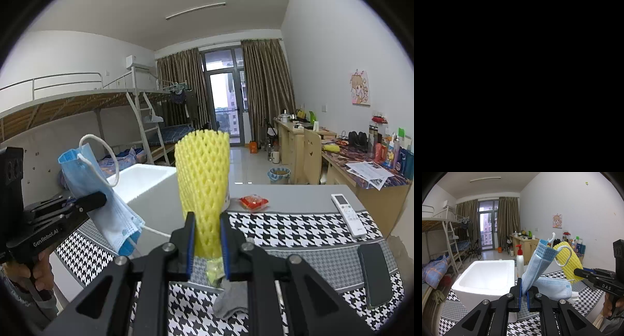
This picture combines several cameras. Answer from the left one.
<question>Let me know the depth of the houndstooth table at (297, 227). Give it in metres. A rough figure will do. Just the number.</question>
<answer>0.3</answer>
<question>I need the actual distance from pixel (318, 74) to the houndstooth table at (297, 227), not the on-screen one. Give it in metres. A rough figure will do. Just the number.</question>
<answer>2.3</answer>
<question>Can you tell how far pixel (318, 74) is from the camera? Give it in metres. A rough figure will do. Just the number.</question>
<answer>1.4</answer>
